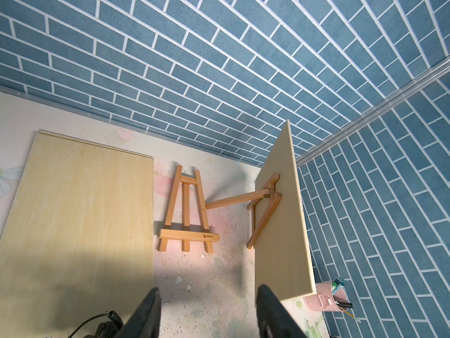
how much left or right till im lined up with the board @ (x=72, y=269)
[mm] left: 295 mm
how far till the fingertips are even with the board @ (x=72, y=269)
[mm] 221 mm
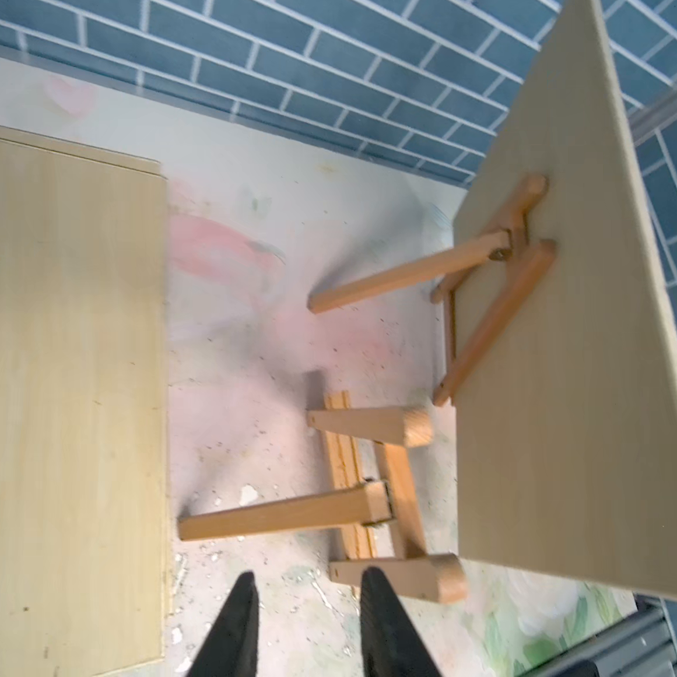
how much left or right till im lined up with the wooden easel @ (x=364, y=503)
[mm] right: 31 mm
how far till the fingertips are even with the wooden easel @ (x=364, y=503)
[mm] 102 mm
